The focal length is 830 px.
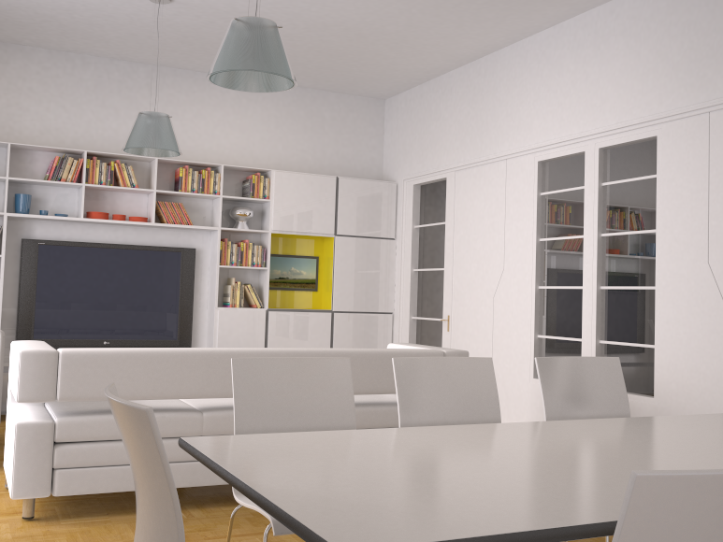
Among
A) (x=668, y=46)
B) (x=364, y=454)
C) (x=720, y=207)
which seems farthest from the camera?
(x=668, y=46)

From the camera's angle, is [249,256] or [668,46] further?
[249,256]

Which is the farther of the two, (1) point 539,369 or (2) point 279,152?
(2) point 279,152

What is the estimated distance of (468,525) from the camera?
5.36ft

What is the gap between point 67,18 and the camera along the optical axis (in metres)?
7.17

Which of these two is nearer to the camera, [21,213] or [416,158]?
[21,213]

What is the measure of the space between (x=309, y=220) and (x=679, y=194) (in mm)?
4258

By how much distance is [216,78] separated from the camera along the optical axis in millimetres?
4315

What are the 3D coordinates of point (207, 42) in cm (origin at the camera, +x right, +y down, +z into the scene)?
(-144, -214, 773)

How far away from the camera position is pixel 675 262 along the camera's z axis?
5.61 m

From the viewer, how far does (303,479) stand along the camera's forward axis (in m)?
2.00

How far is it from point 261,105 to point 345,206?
4.76ft

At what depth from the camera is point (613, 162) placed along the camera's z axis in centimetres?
626

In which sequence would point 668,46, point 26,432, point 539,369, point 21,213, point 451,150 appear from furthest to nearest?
point 451,150 → point 21,213 → point 668,46 → point 26,432 → point 539,369

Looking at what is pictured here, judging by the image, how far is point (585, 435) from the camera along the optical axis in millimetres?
2808

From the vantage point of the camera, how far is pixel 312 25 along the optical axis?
7.13 metres

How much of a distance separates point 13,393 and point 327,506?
10.1 ft

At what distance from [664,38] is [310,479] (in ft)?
16.0

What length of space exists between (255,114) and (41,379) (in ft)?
17.7

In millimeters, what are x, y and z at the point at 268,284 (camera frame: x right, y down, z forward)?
(-967, 140, 8687)

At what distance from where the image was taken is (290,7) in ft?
22.0

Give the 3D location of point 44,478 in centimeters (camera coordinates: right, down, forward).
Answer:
(-157, 103, 415)

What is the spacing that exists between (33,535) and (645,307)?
4.19 metres
